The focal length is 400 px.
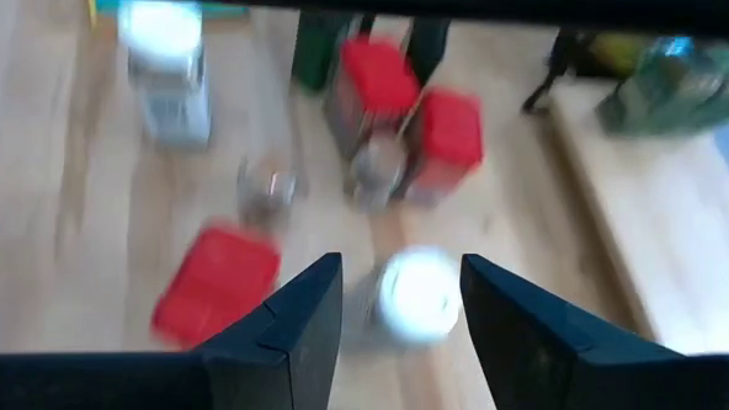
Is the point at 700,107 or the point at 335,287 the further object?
the point at 700,107

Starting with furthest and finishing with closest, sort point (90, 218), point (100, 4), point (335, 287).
point (100, 4) > point (90, 218) > point (335, 287)

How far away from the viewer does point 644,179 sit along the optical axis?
0.38 m

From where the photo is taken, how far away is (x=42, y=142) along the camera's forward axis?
0.958 feet

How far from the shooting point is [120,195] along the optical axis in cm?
29.1

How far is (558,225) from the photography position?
38.6 centimetres

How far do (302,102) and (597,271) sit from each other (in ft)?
1.05

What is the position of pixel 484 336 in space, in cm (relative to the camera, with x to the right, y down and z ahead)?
(2.7, 3.0, 9.0)

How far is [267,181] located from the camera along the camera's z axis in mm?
261

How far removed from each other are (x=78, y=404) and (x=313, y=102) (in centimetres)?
35.2

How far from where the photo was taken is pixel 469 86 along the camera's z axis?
0.43 metres

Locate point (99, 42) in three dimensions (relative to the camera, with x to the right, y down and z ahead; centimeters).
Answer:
(-22.8, -14.0, 33.7)

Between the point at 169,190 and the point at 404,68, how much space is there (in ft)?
0.66

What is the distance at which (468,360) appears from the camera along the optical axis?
1.018ft

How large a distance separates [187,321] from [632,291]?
1.109ft

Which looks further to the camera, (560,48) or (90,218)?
(560,48)

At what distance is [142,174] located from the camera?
302 millimetres
